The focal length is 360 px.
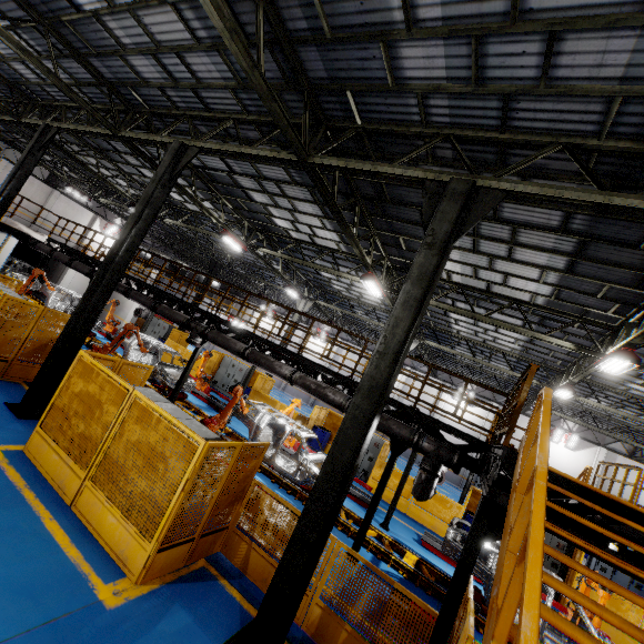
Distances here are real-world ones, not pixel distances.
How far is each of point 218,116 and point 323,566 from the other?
10.7 m

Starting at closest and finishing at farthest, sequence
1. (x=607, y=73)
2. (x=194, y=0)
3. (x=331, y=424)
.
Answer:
(x=607, y=73), (x=194, y=0), (x=331, y=424)

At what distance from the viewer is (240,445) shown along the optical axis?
255 inches

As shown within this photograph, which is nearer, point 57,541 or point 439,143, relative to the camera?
point 57,541

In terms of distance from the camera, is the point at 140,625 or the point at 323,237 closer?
the point at 140,625

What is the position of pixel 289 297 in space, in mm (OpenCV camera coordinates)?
(-3218, -2507, 34335)

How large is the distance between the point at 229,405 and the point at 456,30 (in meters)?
10.5

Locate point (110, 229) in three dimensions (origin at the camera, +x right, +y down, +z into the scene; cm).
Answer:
(-2029, -895, 3326)

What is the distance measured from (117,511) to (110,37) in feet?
35.0

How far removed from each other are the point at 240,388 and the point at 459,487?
27.1 m

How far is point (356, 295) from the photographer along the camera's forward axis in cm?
2221

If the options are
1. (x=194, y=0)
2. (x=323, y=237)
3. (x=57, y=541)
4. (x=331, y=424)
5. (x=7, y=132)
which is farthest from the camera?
(x=7, y=132)

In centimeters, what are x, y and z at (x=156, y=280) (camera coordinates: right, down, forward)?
(-727, -185, 1531)

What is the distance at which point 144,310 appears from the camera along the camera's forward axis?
68.9ft

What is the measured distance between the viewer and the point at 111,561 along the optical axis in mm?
5586

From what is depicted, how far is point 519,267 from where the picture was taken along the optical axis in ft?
34.2

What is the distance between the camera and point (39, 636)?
407 centimetres

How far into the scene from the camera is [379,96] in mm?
6653

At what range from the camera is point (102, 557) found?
5565mm

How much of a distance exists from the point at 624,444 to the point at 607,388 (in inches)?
636

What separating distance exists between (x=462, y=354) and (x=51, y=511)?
18574mm

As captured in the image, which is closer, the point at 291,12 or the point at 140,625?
the point at 140,625

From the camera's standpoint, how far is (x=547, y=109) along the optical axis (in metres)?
5.50
